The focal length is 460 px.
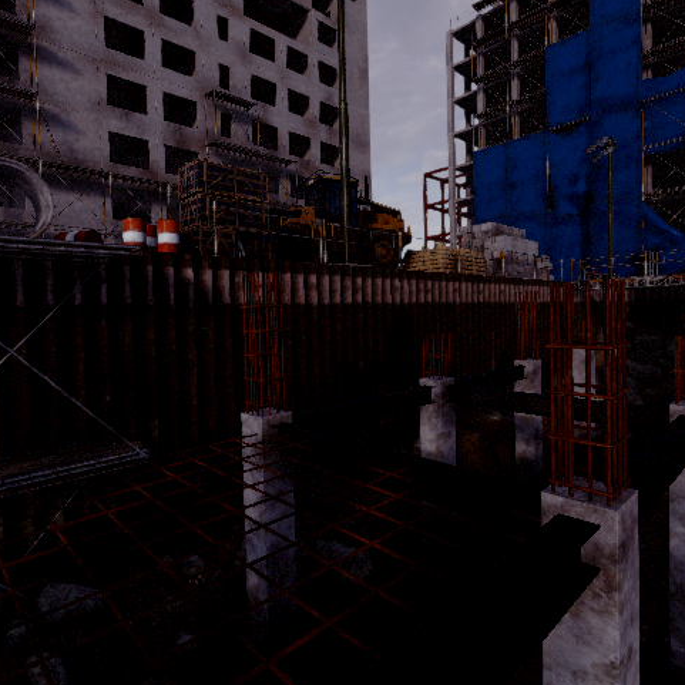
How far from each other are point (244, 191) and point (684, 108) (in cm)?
4200

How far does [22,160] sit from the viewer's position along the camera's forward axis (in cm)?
2721

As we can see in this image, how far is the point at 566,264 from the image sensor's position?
1747 inches

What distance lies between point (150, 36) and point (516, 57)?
36.9m

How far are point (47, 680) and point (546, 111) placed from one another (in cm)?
5340

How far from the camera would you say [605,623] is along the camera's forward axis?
385cm

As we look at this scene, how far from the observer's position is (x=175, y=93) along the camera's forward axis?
1360 inches

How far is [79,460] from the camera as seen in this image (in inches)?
329

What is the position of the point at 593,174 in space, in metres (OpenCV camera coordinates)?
(23.16, -15.65, 42.05)

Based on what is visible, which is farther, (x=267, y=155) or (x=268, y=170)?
(x=268, y=170)

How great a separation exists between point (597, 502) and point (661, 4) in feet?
172

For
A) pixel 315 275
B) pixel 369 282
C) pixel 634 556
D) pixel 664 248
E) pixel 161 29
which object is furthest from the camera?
pixel 664 248

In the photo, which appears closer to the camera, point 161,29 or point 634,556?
point 634,556

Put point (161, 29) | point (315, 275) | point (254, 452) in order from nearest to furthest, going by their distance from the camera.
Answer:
point (254, 452)
point (315, 275)
point (161, 29)

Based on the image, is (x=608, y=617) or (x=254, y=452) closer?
(x=608, y=617)

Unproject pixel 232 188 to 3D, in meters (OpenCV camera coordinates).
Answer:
(-3.14, -4.42, 12.81)

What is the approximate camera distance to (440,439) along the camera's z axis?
10.9 meters

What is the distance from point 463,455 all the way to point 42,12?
3661 centimetres

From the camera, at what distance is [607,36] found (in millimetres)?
40353

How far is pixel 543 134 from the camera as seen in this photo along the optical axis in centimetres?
4490

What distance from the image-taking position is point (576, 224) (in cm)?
4343

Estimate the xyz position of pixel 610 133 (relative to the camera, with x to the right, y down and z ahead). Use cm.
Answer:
(2407, -1893, 4079)

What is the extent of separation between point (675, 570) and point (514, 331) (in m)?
16.5
